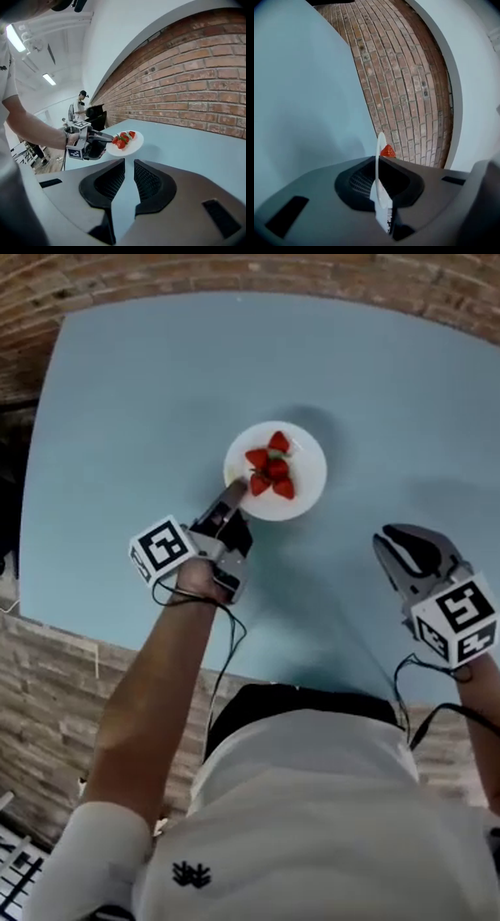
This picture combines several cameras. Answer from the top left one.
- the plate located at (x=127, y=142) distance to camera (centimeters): 29.3
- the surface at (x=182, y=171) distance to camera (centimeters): 5.5
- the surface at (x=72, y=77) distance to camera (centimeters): 316.3
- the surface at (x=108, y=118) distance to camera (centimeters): 189.9
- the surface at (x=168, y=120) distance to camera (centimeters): 49.5
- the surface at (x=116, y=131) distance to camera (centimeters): 69.2
